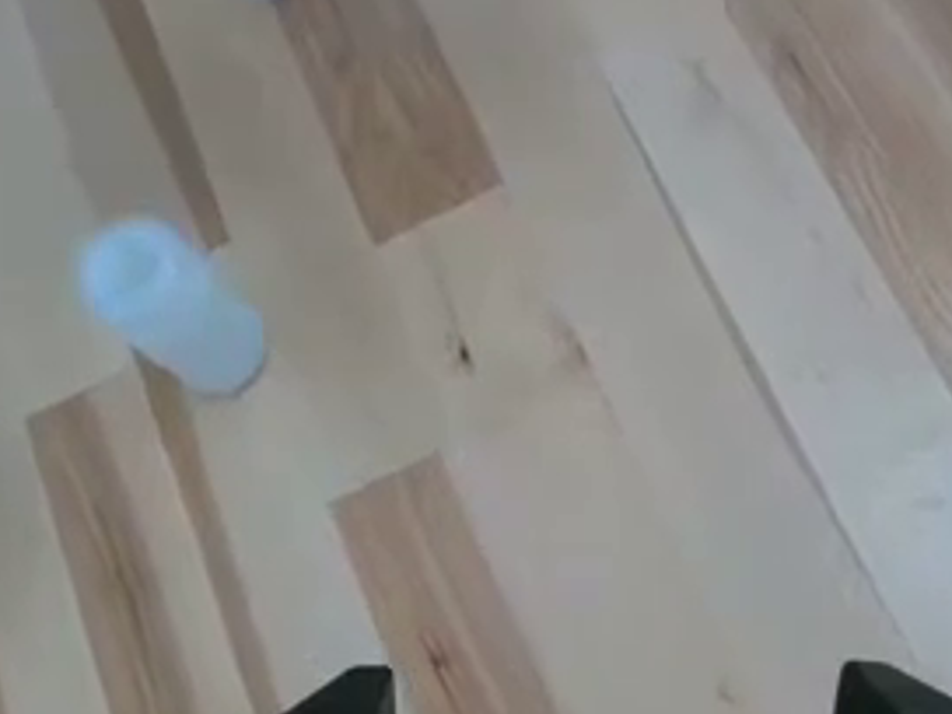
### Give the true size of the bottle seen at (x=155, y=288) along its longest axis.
Approx. 0.063 meters.

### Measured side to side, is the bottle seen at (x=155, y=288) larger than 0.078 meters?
No.

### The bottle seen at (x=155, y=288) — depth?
Approx. 0.309 meters.

